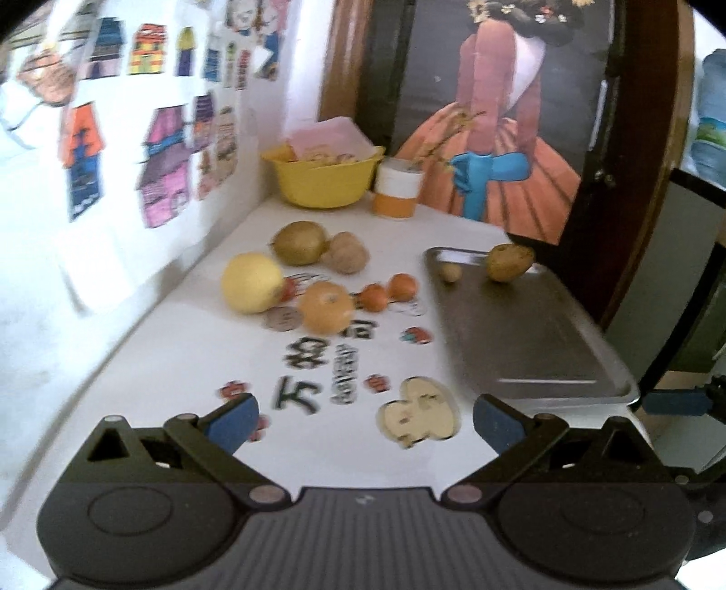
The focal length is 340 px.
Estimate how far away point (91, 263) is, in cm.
18.4
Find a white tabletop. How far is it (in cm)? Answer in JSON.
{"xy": [190, 363], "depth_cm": 24.2}
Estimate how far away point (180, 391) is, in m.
0.216
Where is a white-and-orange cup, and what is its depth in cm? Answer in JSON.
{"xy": [396, 191], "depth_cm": 56.4}
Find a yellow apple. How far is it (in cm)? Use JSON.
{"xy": [252, 282], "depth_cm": 28.3}
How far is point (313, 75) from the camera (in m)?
0.569
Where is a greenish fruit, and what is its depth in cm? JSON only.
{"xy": [300, 243], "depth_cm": 37.3}
